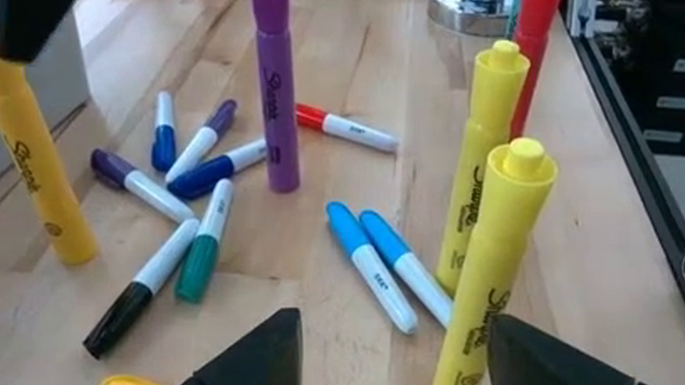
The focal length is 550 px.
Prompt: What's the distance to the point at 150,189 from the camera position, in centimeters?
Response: 29.8 centimeters

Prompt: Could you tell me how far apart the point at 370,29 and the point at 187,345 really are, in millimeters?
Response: 344 millimeters

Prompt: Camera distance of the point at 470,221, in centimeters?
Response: 22.5 centimeters

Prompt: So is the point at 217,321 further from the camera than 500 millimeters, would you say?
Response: no

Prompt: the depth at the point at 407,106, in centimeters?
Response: 38.9 centimeters

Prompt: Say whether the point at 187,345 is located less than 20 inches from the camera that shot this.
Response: yes

